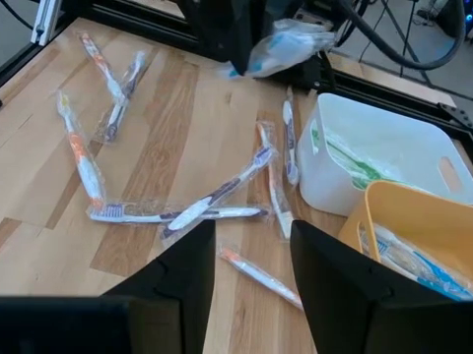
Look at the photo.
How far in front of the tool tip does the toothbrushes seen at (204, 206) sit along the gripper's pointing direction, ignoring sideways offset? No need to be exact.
Estimated 8 in.

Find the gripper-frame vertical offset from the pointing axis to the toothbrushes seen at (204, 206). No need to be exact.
Go 4 in down.

